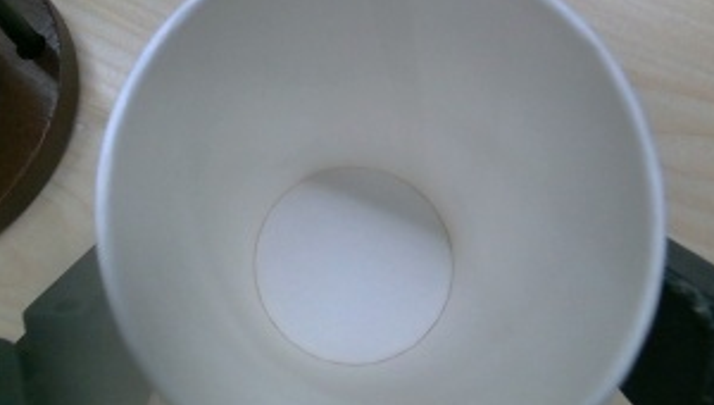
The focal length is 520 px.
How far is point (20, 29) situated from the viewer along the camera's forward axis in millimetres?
133

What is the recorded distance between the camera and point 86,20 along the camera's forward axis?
157 millimetres

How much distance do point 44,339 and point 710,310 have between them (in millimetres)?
84

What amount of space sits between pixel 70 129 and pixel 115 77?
0.068ft

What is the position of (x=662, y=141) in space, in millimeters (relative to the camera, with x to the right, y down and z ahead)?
(89, -18, 155)

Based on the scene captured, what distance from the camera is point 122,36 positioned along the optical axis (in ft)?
0.512

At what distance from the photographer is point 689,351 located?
0.071 meters

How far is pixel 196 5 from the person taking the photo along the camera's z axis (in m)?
0.068

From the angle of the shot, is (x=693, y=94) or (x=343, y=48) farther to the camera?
(x=693, y=94)

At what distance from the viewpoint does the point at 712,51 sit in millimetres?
163

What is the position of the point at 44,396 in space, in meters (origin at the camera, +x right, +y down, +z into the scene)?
(-0.040, 0.025, 0.063)

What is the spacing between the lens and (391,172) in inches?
5.77

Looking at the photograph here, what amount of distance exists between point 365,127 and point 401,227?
41 mm

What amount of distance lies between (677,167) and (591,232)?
0.098 meters

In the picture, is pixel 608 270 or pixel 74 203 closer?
pixel 608 270

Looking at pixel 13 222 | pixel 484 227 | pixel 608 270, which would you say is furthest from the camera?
pixel 13 222

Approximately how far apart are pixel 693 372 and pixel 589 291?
0.016m

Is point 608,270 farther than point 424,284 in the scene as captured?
No

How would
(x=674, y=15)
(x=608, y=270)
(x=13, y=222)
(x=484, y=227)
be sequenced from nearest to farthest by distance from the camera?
(x=608, y=270) < (x=484, y=227) < (x=13, y=222) < (x=674, y=15)

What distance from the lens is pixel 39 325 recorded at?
0.063 meters

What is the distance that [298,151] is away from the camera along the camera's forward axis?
0.117 metres

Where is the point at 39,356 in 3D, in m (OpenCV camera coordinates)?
(-0.040, 0.019, 0.063)
